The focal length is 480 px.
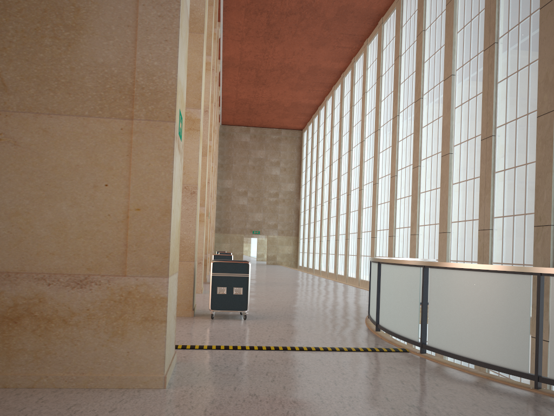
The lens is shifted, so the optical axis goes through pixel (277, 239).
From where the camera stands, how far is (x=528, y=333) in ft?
23.1

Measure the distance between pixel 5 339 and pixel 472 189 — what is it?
17852 millimetres

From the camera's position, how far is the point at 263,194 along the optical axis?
6074cm

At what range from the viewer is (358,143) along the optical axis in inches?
1418

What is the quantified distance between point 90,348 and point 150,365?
0.81 m

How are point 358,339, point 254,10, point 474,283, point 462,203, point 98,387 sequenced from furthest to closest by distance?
point 254,10 → point 462,203 → point 358,339 → point 474,283 → point 98,387

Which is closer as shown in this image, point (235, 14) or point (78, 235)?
point (78, 235)

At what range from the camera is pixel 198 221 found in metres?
14.0

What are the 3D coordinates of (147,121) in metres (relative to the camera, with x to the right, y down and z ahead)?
(-1.72, -1.57, 6.34)

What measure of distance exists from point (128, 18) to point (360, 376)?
19.8 feet

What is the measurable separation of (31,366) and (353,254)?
3155 cm

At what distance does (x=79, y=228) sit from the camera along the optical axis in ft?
20.5

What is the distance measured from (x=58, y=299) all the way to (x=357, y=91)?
3424cm

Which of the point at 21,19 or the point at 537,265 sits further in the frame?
the point at 537,265

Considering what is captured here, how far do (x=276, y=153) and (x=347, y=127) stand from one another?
22376mm

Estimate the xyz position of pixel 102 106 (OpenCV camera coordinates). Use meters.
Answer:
(-2.30, -1.75, 6.30)

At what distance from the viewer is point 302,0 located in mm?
29620

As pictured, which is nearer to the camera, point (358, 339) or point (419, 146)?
point (358, 339)

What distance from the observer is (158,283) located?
6.32 meters

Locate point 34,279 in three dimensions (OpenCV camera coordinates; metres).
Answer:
(-3.11, 0.52, 6.14)

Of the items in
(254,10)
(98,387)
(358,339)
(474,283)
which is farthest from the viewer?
(254,10)

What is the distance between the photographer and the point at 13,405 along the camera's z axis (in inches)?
213

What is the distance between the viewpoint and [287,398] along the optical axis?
239 inches
